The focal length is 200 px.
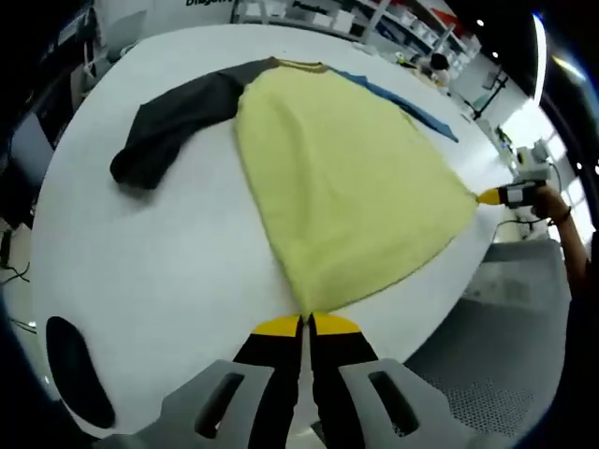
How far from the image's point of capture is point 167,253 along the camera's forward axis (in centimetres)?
11.8

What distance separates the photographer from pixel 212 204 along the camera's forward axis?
14.5 centimetres

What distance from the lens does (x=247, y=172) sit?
0.165 metres

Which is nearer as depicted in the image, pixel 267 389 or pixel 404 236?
pixel 267 389

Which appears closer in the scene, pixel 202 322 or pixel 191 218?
pixel 202 322

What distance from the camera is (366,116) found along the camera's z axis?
0.893ft

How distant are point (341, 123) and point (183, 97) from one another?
211 millimetres

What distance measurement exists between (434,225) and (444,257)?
0.041 meters

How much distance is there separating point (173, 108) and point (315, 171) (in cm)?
18.3

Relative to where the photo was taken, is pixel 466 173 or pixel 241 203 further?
pixel 466 173

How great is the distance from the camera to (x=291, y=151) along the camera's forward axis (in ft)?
0.609

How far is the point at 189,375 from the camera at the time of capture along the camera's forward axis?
86 mm

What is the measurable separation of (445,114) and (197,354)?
0.957 meters

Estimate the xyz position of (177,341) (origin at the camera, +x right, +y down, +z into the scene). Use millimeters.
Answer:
(-83, 78, 95)

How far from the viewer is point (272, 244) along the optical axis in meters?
0.144

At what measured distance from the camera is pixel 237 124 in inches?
7.12

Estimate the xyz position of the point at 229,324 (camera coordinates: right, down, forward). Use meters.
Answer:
(-0.048, 0.065, 0.112)

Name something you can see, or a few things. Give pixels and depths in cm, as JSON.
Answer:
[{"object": "white table", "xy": [159, 253], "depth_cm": 11.6}]
